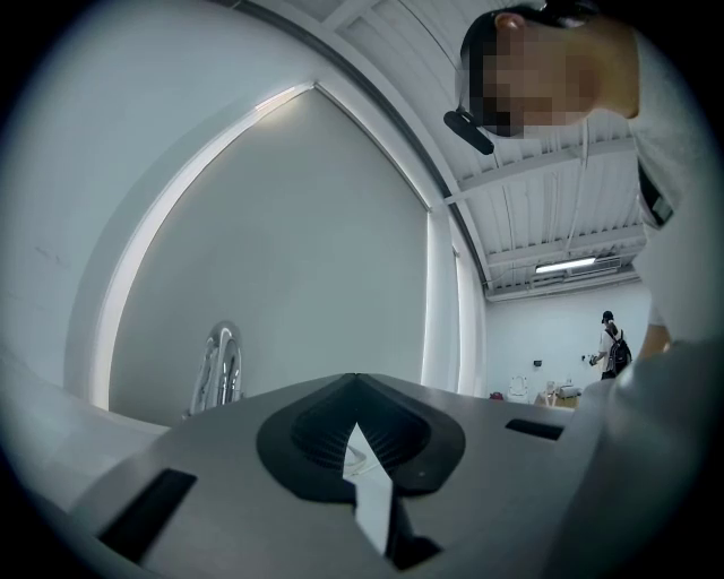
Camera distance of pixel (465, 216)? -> 179.0 cm
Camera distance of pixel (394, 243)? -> 106.1 cm
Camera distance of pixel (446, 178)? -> 140.0 cm
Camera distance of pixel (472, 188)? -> 145.0 cm
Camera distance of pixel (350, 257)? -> 75.1 cm
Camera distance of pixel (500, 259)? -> 247.3 cm
